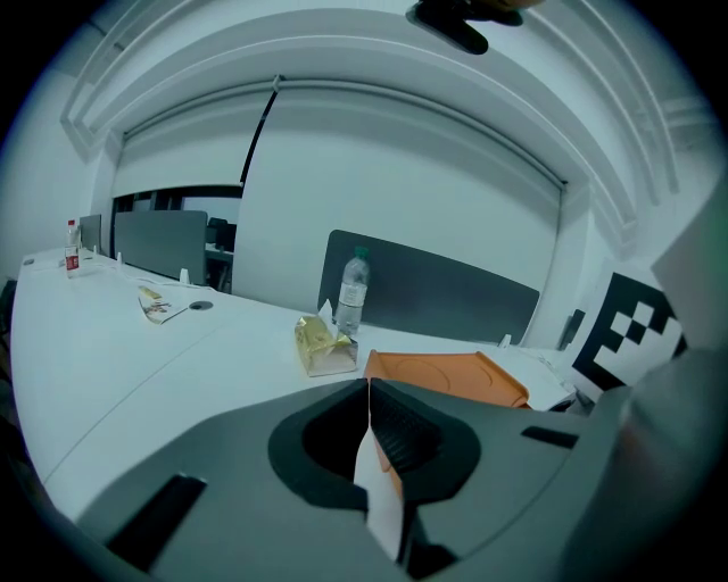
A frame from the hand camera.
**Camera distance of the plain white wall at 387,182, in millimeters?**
665 millimeters

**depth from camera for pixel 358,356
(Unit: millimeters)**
372 millimeters

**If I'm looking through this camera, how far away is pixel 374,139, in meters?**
0.613 meters

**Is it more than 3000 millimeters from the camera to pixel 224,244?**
no

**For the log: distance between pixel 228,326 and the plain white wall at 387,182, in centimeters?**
76.9 centimeters

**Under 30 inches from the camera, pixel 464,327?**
yes

